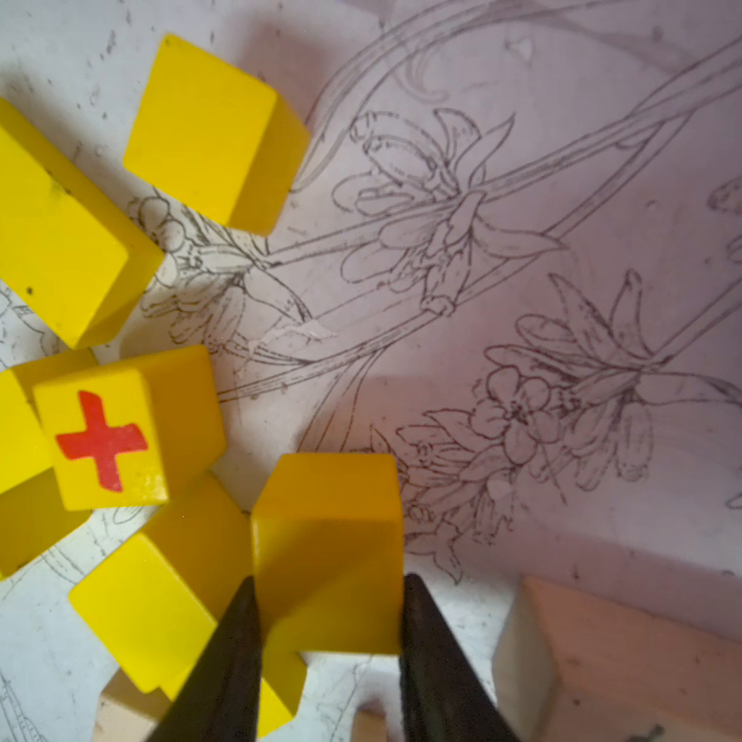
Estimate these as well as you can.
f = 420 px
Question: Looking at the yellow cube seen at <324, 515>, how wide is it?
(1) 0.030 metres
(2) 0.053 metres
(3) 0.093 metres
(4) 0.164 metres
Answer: 1

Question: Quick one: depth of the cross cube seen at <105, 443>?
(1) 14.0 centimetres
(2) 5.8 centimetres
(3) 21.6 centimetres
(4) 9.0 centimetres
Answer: 4

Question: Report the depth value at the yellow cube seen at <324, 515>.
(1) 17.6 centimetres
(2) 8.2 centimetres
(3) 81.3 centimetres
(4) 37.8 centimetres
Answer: 2

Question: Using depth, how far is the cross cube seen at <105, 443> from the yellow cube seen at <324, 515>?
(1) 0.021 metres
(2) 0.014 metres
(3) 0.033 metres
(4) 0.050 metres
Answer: 4

